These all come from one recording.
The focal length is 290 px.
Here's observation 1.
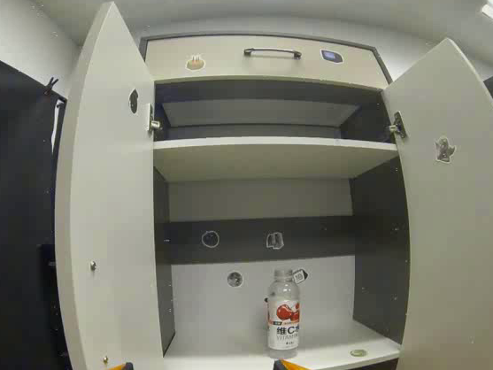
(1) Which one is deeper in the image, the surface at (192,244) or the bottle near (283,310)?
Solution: The surface at (192,244)
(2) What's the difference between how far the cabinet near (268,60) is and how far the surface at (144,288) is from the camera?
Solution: 0.174m
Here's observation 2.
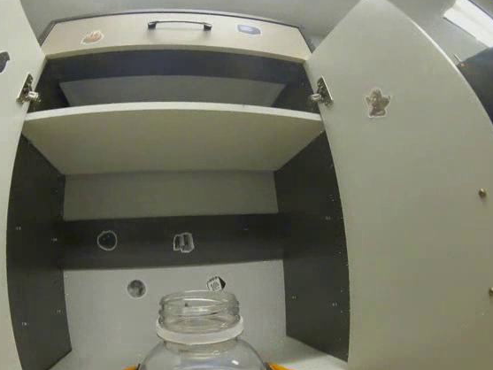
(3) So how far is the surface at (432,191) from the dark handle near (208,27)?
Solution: 0.442m
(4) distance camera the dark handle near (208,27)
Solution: 0.431m
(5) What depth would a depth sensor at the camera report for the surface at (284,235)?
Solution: 0.592m
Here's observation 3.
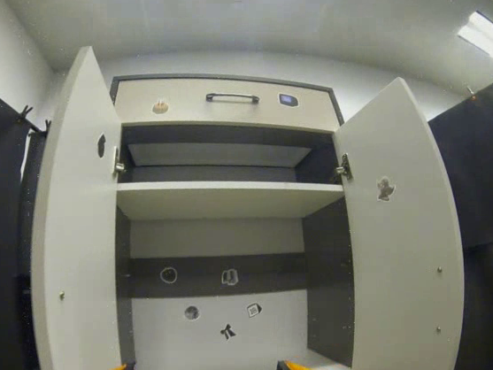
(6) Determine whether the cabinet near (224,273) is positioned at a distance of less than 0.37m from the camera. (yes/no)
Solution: No
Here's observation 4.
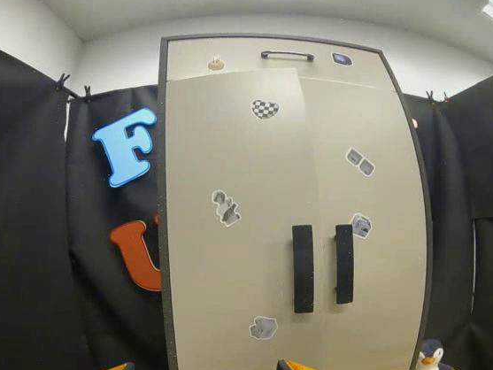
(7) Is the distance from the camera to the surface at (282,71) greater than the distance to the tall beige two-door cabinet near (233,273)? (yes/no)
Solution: Yes
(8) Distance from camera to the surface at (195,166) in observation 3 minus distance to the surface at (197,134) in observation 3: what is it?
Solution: 0.178m
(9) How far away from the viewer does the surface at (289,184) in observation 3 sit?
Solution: 0.527m
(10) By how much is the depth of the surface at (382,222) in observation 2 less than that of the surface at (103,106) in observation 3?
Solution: 0.051m
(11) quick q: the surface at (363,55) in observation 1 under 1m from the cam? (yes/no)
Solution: Yes
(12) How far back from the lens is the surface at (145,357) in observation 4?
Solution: 0.950m
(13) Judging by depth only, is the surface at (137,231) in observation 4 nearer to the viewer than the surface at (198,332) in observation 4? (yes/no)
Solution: No
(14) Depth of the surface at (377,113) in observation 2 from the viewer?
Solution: 0.320m
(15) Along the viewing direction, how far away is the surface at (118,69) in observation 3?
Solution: 1.594m
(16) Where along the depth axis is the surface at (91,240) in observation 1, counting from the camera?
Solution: 0.194m
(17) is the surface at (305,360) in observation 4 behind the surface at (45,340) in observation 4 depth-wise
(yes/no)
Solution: No
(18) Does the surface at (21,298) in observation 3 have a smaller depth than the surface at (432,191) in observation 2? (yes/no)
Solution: No
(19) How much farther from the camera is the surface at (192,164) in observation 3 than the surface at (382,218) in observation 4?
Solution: 0.278m
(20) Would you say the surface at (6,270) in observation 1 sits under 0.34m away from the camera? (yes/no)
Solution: No
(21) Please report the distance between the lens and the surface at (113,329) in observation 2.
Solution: 0.441m
